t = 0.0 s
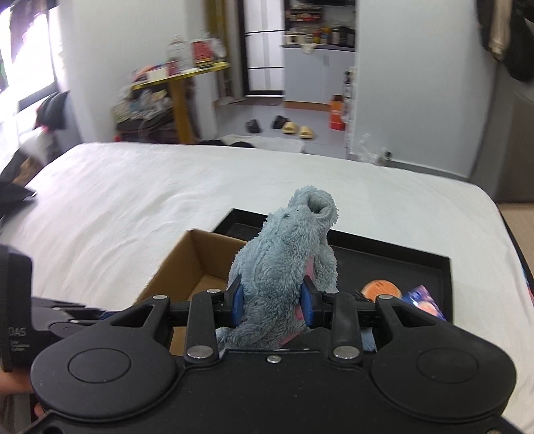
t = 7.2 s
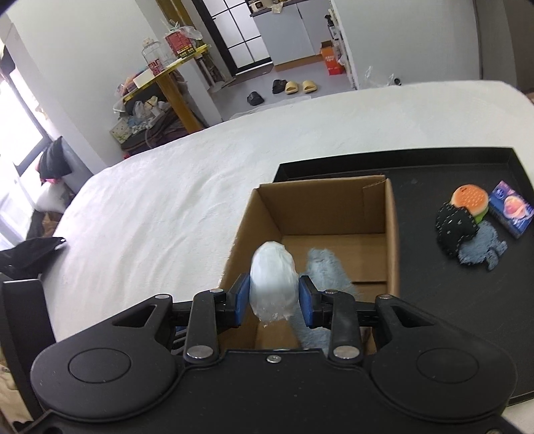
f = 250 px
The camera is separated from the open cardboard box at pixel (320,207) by 27.4 centimetres.
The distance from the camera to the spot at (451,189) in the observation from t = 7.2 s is 27.9 centimetres.
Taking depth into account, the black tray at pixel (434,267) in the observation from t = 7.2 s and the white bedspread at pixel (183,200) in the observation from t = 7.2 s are 48.4 centimetres apart.
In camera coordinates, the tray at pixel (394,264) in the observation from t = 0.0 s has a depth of 36.9 centimetres.
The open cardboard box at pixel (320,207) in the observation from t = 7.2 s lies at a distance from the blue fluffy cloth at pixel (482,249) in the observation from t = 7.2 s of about 19.9 centimetres.
